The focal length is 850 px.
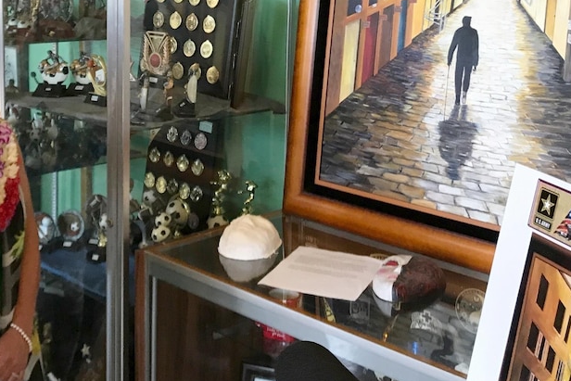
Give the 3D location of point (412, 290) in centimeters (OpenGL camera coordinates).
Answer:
(22, -17, -156)

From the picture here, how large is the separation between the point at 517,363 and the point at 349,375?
0.42 m

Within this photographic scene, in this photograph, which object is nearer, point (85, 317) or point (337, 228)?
point (337, 228)

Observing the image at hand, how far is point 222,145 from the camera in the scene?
2.12 metres

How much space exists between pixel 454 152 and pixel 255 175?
68cm

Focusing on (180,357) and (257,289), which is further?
(180,357)

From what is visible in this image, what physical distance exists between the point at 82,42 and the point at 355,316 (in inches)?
39.9

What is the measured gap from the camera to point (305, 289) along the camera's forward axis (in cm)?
160

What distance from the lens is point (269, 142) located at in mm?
2186

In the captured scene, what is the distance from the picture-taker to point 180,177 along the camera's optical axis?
6.86 feet

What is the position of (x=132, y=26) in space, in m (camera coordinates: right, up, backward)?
(-0.34, 0.37, -1.88)

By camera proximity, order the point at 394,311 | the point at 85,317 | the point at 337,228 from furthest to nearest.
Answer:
the point at 85,317 → the point at 337,228 → the point at 394,311

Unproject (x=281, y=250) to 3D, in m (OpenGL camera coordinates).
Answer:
(-0.01, -0.12, -1.78)

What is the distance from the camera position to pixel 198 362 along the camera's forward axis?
76.1 inches

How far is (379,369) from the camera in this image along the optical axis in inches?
56.9

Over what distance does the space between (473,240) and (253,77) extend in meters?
0.75

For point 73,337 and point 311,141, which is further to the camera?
point 73,337

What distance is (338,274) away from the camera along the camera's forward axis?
1.65 metres

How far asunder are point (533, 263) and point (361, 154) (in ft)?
2.76

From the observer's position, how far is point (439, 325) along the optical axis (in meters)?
1.49

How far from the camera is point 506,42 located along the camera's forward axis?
1.58m

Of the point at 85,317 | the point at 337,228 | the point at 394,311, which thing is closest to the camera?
the point at 394,311

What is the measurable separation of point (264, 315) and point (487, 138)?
0.52 meters
